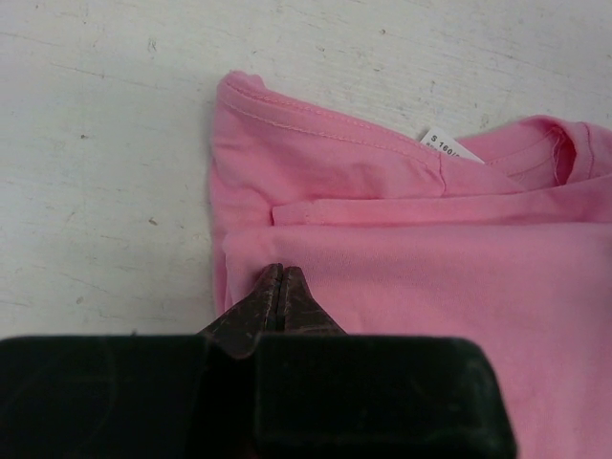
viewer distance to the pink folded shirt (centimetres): 15.9
